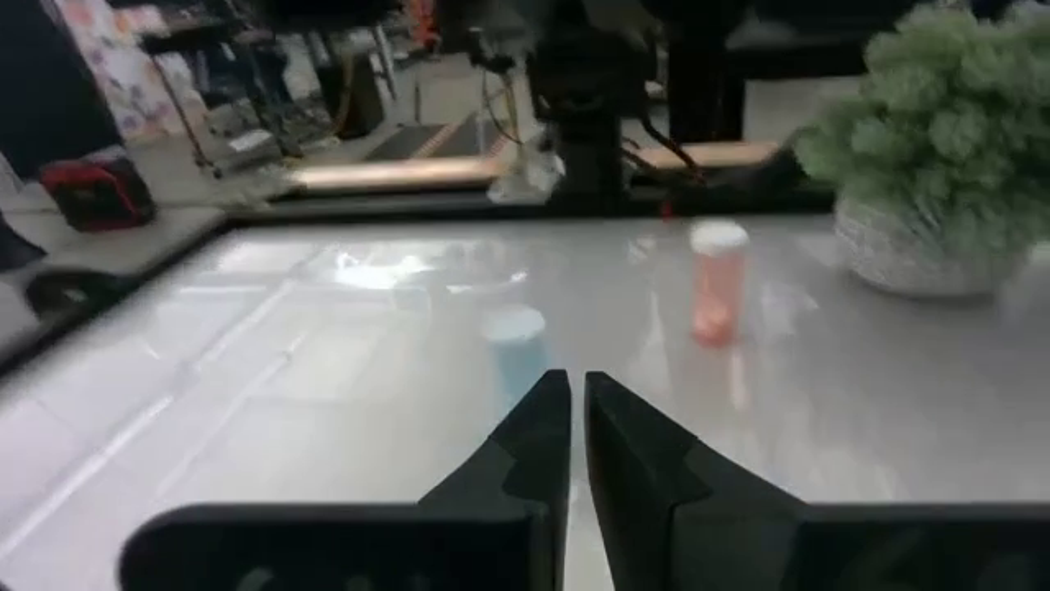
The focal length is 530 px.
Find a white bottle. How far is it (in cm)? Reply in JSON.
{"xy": [515, 348], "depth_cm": 21.9}
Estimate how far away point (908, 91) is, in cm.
23.9
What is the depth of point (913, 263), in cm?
26.3
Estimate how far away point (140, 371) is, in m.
0.341
